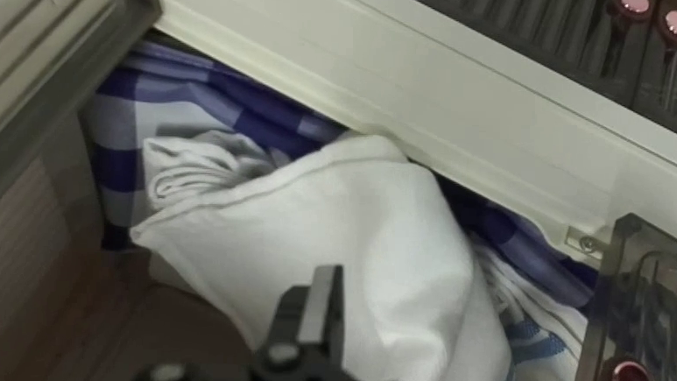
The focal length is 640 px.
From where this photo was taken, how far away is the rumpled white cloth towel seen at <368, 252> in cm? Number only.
23.5
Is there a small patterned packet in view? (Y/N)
N
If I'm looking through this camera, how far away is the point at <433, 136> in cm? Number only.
24.5
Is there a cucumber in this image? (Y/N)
N
